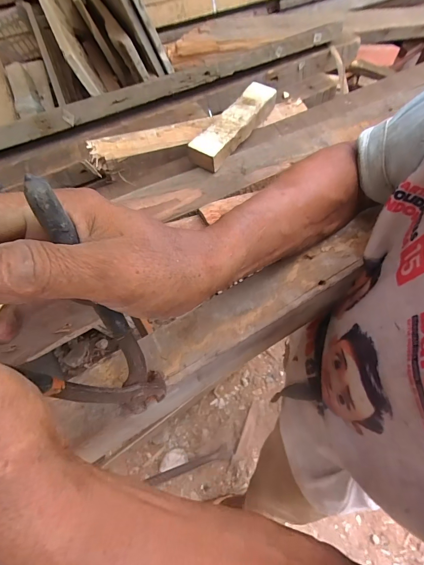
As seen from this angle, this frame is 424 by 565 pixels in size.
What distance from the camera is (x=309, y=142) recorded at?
18.35 inches

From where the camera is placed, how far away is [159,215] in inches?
18.25

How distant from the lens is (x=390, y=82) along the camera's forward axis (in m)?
0.494

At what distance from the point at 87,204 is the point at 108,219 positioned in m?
0.013

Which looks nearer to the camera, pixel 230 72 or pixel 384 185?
pixel 384 185

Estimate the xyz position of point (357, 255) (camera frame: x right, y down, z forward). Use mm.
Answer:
(160, -32, 327)

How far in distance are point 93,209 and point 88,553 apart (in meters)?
0.147

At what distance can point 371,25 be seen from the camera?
113.1 centimetres

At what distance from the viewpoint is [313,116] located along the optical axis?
1.642ft

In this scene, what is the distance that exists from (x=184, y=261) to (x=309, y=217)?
150 mm

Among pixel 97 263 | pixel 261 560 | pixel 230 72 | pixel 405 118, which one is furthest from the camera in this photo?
pixel 230 72

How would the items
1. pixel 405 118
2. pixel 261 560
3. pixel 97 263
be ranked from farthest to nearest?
pixel 405 118 → pixel 261 560 → pixel 97 263

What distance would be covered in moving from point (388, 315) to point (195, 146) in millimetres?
339

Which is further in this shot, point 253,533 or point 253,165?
point 253,165

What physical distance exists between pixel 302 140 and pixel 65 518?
19.85 inches

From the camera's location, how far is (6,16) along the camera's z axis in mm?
727

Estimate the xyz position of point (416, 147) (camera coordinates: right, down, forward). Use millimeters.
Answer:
(168, -112, 235)

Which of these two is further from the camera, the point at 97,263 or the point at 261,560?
the point at 261,560

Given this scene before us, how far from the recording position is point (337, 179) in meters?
0.278

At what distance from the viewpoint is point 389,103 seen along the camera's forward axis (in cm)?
47.2

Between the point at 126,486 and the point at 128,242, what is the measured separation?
0.427ft

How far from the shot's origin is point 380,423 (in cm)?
27.9

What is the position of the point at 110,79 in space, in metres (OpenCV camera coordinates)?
(-0.211, -0.432, 0.643)
